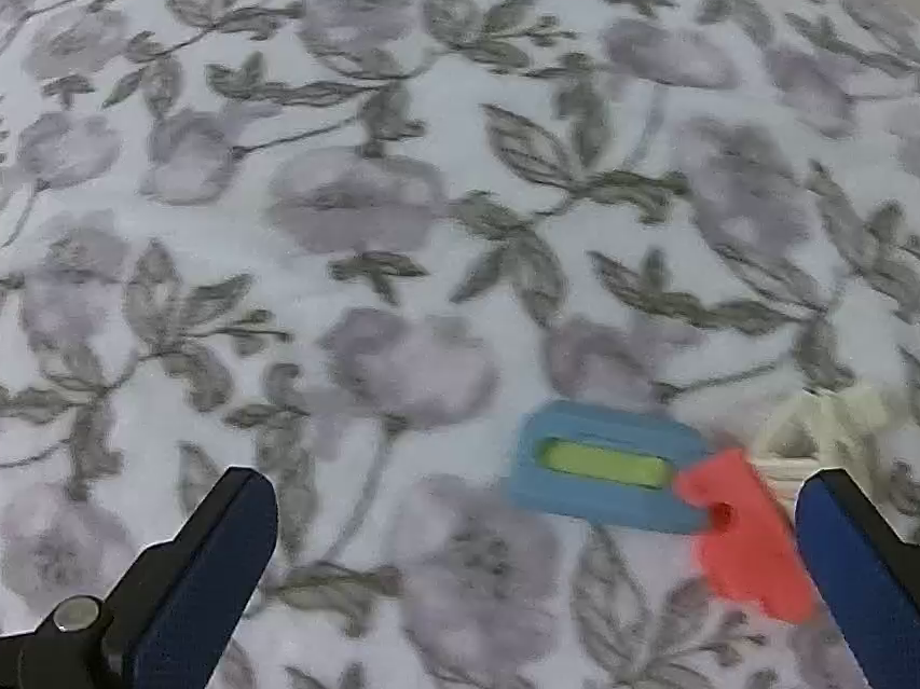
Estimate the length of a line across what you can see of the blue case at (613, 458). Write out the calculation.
True size ~ 3.9 cm
Endpoints: (603, 524), (622, 411)
Size in pixels = sqrt((622 - 603)**2 + (524 - 411)**2) = 115 px
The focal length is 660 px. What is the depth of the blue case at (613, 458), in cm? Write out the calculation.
Distance = focal length * true size / size in pixels = 660 * 3.9 / 115 = 22.4 cm
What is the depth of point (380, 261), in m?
0.255
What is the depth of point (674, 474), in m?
0.217
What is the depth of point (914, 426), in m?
0.247
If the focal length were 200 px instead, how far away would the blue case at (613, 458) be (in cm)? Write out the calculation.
Distance = focal length * true size / size in pixels = 200 * 3.9 / 115 = 6.8 cm
